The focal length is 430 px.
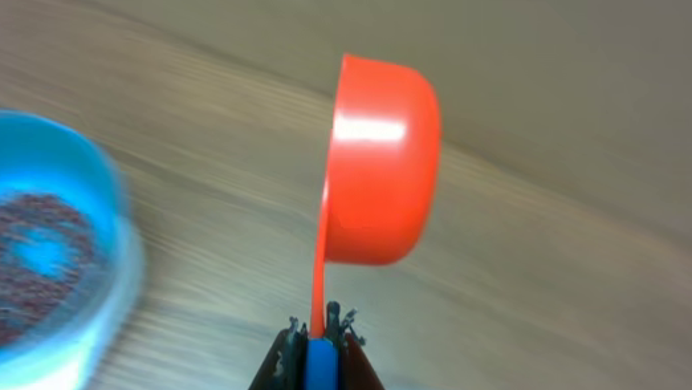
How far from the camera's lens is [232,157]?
1.362 feet

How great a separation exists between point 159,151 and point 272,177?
110 mm

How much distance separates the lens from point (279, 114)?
452 mm

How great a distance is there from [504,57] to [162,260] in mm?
338

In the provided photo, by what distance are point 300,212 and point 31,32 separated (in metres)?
0.352

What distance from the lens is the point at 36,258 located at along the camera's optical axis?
11.50 inches

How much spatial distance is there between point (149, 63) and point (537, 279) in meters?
0.453

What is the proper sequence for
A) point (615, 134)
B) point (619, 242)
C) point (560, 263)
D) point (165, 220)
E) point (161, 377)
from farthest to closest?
point (619, 242), point (560, 263), point (615, 134), point (165, 220), point (161, 377)

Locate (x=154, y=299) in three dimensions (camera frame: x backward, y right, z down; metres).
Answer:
(-0.336, -0.153, 0.083)

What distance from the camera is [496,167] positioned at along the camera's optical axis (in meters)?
0.473

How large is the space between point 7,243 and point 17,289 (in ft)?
0.121

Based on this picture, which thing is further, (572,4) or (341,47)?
(341,47)

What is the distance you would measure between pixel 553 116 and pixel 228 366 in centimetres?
35.9

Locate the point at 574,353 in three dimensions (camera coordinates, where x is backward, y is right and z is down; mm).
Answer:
(-385, 201, 140)

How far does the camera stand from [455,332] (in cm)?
37.3

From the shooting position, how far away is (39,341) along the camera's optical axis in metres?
0.268

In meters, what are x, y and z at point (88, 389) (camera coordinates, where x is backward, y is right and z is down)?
(-0.298, -0.184, 0.139)

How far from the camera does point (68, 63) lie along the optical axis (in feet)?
1.420

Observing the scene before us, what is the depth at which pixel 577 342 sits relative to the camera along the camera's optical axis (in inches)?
15.37

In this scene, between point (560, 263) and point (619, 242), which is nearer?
point (560, 263)

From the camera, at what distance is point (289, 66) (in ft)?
1.528

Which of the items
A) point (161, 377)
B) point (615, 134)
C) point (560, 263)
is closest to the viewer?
point (161, 377)

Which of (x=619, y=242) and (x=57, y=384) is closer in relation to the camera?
(x=57, y=384)
